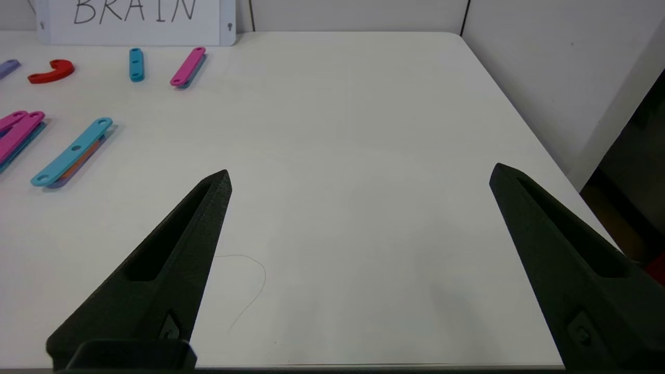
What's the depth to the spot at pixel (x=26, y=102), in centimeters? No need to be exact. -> ~45 cm
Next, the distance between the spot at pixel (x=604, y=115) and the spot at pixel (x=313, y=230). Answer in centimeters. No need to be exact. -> ~31 cm
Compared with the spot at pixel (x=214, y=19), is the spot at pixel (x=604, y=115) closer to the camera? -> Yes
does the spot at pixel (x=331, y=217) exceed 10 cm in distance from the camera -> Yes
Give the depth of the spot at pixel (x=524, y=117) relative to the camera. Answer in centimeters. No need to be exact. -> ~46 cm
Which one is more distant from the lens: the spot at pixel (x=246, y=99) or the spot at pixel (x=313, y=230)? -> The spot at pixel (x=246, y=99)
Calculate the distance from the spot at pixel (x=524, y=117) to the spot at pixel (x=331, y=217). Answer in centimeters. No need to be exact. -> ~33 cm
